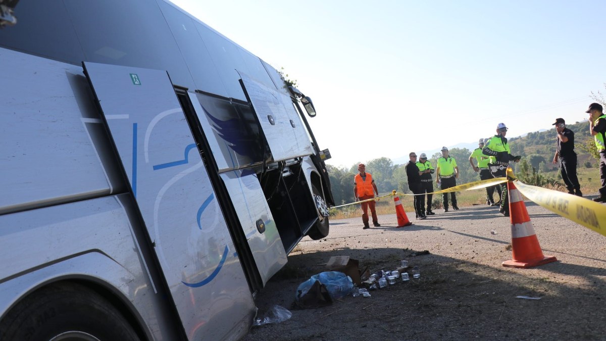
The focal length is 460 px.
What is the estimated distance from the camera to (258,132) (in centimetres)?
536

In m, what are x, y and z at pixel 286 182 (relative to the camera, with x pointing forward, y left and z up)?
(6.71, 0.24, -0.17)

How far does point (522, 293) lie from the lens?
13.8ft

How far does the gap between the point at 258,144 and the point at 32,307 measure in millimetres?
3368

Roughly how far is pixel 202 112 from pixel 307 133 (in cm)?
376

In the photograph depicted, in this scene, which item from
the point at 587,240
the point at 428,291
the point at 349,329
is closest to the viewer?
the point at 349,329

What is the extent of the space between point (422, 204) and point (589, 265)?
8.16m

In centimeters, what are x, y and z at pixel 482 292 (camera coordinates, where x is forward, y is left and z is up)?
(443, -171, -116)

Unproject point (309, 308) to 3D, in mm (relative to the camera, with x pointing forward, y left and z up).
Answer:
(4707, -69, -1399)

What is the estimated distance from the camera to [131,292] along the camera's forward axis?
2488 mm

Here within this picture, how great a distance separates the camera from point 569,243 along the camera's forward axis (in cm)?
608

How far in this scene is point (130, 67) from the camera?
3.19 meters

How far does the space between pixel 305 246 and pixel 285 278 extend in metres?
3.35

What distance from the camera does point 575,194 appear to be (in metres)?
10.6

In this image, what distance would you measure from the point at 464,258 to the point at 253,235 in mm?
3244

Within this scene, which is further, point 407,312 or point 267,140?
point 267,140

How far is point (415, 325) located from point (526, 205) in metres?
9.15

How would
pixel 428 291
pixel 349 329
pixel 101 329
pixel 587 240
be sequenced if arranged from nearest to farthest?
pixel 101 329 < pixel 349 329 < pixel 428 291 < pixel 587 240

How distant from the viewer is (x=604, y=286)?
407 centimetres

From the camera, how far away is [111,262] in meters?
2.41

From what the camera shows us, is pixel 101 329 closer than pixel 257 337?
Yes

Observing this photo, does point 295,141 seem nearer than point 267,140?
No

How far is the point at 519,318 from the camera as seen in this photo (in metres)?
3.61
